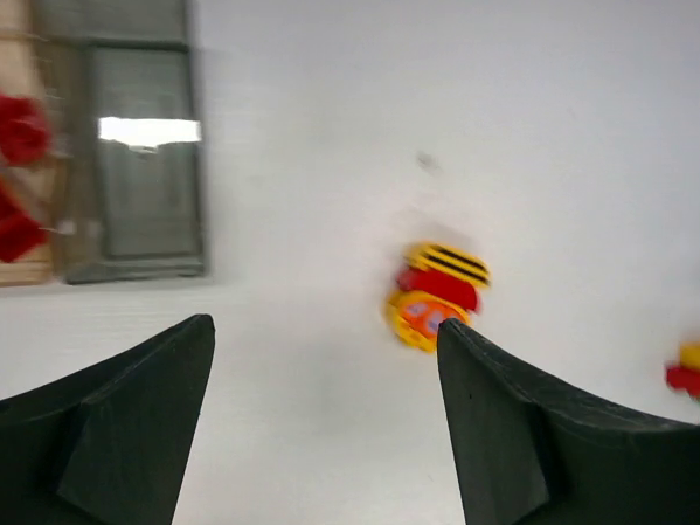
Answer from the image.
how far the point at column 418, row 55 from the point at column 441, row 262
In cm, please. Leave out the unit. 15.9
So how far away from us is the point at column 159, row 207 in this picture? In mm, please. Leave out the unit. 312
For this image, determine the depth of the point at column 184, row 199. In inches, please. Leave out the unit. 12.4
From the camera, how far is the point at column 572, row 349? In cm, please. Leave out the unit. 41.3
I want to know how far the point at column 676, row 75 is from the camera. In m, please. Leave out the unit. 0.415
